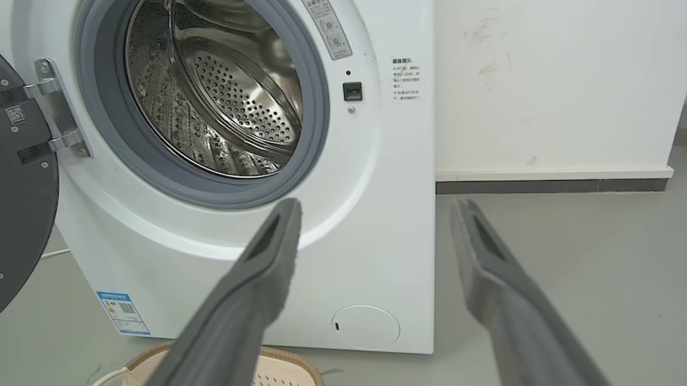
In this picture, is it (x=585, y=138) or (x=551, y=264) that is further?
(x=585, y=138)

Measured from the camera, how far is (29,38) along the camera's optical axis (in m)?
0.507

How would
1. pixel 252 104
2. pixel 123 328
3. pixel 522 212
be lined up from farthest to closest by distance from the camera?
1. pixel 522 212
2. pixel 252 104
3. pixel 123 328

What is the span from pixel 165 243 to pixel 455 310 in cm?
55.6

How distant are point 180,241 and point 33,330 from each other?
0.543 metres

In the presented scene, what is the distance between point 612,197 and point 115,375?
3.989 ft

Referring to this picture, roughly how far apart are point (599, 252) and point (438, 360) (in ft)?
1.623

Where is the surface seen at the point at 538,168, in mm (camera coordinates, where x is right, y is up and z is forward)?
(557, 70, 1056)

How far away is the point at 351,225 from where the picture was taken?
0.540 m

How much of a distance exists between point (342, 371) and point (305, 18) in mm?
575

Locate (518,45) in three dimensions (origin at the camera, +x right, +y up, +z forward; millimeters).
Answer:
(437, 369, 916)

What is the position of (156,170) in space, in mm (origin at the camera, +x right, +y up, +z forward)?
(-278, 34, 583)

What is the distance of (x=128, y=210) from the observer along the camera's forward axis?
0.622 m

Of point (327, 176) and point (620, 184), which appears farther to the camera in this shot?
point (620, 184)

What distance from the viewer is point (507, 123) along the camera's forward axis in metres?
1.014

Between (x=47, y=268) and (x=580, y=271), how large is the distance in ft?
4.454

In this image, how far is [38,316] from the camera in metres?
0.907

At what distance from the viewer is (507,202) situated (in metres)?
1.079

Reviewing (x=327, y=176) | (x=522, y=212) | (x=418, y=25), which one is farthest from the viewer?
(x=522, y=212)

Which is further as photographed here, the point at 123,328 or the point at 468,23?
the point at 468,23

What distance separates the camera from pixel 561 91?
950 millimetres

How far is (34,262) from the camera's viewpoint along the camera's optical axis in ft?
1.775

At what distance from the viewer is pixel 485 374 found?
639 millimetres
